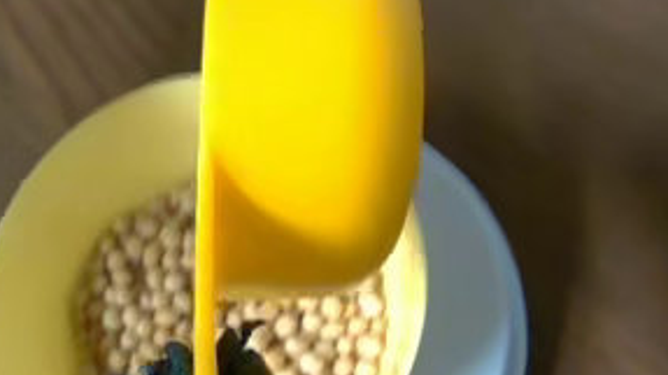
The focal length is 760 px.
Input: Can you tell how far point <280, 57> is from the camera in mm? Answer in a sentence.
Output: I'd estimate 99 millimetres.
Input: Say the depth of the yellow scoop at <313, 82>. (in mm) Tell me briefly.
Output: Roughly 100 millimetres.
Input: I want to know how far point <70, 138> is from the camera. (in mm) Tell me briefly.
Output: About 213 millimetres from the camera.
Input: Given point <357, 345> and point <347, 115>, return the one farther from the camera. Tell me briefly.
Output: Point <357, 345>.
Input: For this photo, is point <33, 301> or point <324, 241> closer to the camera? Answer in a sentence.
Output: Point <324, 241> sits closer.
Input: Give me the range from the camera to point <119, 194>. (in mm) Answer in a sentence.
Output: The depth is 234 millimetres.
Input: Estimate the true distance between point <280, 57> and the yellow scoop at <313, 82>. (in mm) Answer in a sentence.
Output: That's roughly 5 millimetres.
